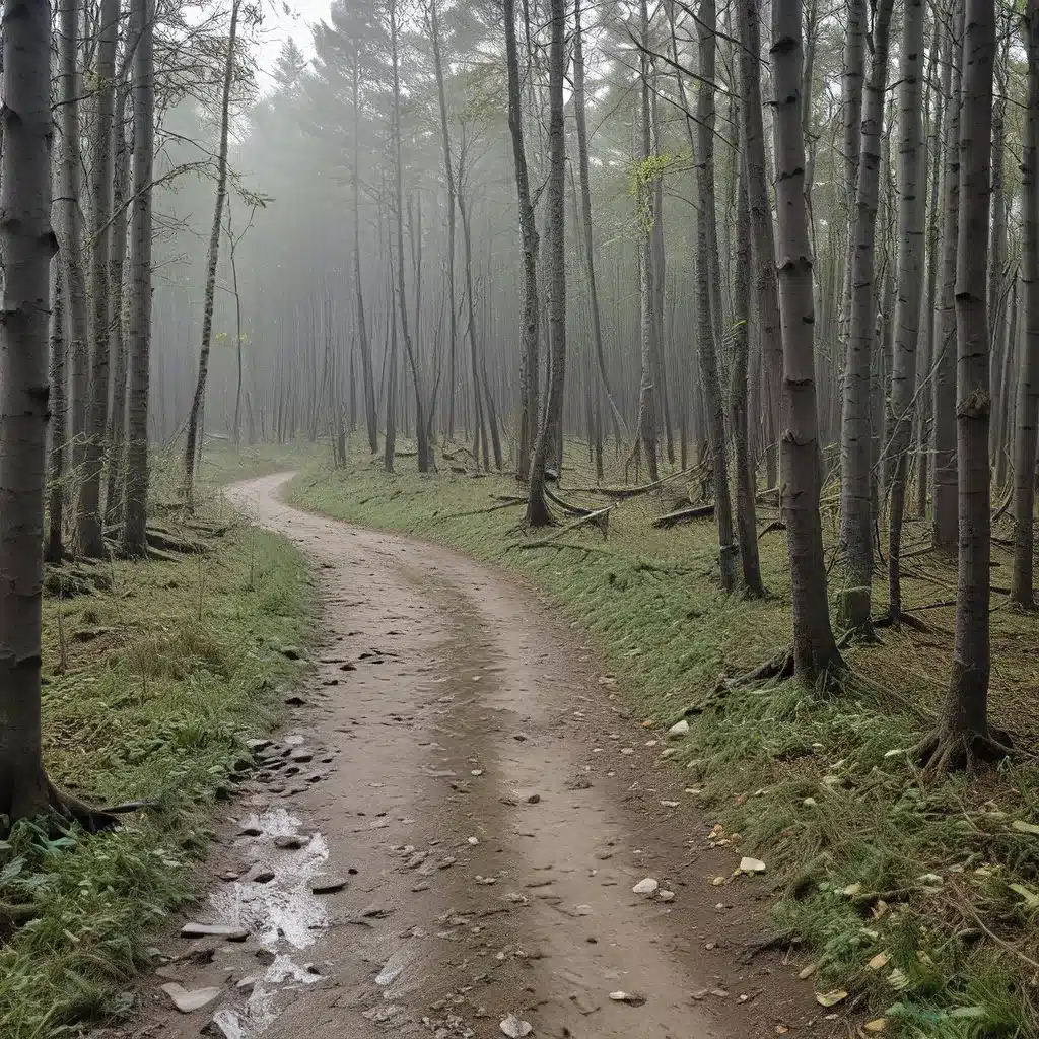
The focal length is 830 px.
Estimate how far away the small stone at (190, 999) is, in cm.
313.3
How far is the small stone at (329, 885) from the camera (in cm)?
393.2
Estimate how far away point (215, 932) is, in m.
3.55
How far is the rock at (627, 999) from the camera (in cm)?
315.4
